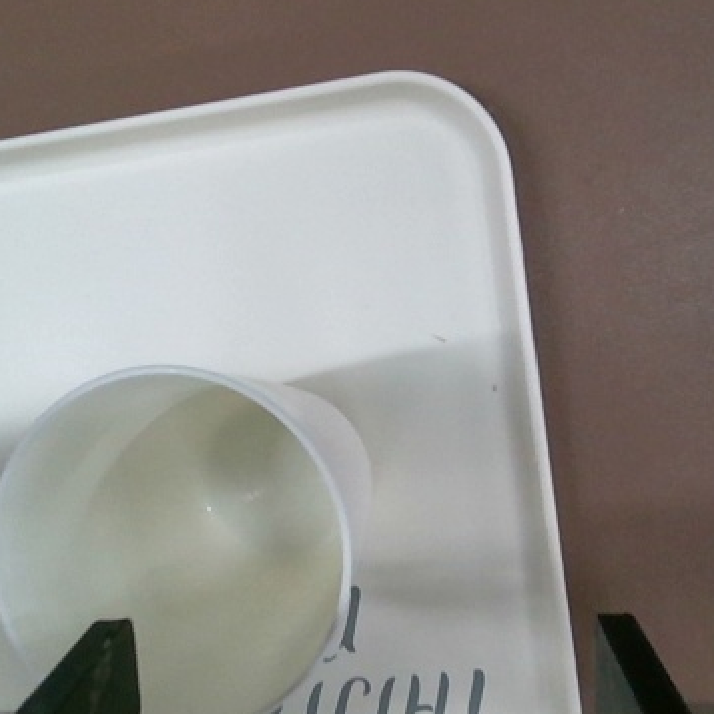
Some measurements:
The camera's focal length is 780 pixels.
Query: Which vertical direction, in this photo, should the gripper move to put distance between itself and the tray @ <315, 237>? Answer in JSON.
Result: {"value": "down"}
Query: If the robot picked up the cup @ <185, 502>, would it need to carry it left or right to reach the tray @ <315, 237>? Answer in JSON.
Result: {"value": "right"}
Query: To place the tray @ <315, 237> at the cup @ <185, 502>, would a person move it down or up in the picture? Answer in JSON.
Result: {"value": "down"}
